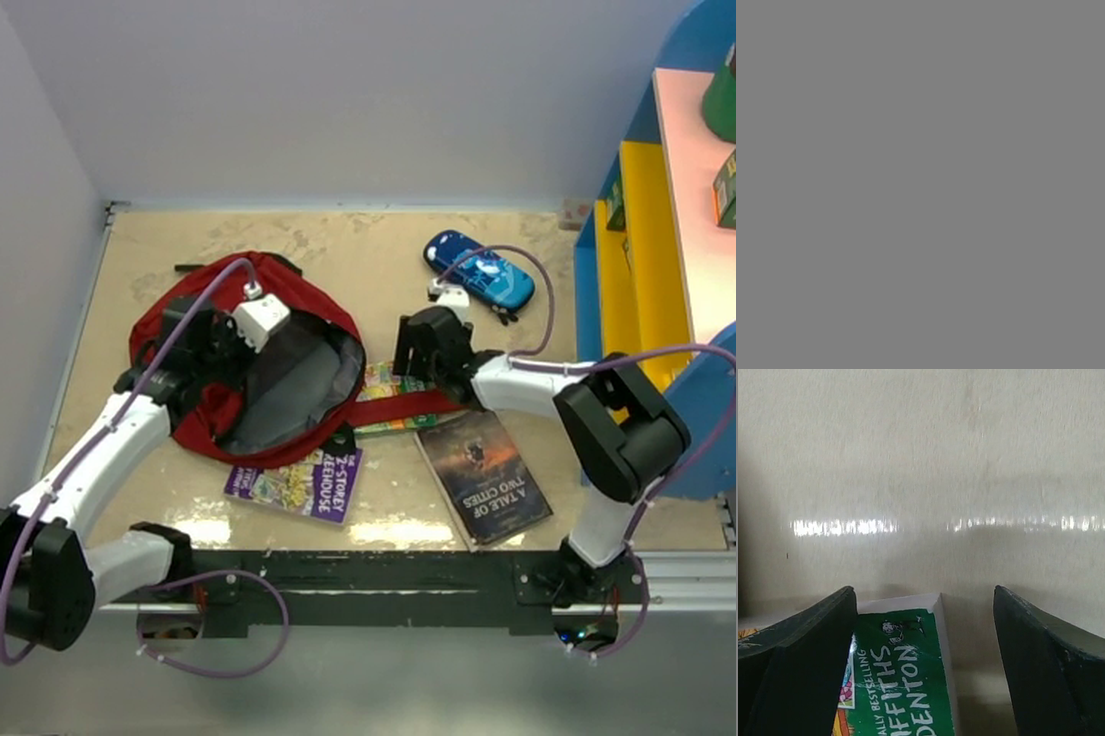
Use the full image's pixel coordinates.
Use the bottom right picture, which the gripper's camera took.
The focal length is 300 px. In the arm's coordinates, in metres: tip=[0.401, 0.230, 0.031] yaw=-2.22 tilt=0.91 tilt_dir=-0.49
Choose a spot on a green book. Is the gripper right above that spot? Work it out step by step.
Green book: pixel (905, 675)
Where the gripper would land: (925, 592)
Offset right in the image ≈ -0.007 m
Offset up in the image ≈ -0.038 m
Image right, in the arm's axes = (cos(yaw), sin(yaw)) = (cos(-2.22), sin(-2.22)) = (-0.605, -0.797)
Image up, in the arm's axes = (-sin(yaw), cos(yaw)) = (0.797, -0.605)
Move = offset right × image right + offset up × image up = -0.007 × (-0.605, -0.797) + (-0.038) × (0.797, -0.605) = (-0.026, 0.029) m
New position = tip + move = (0.401, 0.230) + (-0.026, 0.029) = (0.375, 0.259) m
Length of the move = √((-0.026)² + 0.029²) = 0.039 m
Lined up (within 0.02 m)? 0.039 ≥ 0.02, so no
